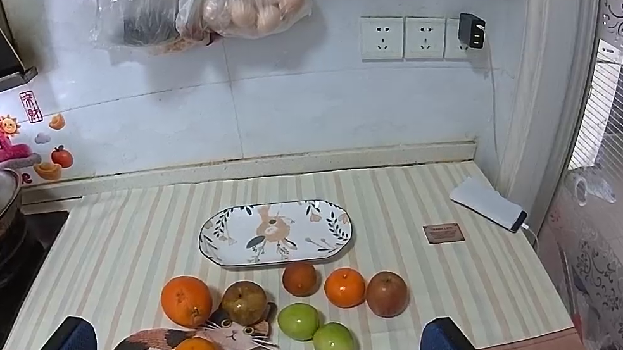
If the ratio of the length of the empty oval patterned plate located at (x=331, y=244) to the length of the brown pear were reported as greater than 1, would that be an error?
no
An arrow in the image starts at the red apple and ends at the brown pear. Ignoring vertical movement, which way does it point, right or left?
left
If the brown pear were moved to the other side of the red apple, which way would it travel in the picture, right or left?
right
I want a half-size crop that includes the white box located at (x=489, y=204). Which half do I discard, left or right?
left
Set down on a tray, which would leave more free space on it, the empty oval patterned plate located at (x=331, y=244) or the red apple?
the red apple
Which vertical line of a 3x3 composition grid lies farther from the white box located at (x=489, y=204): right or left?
left
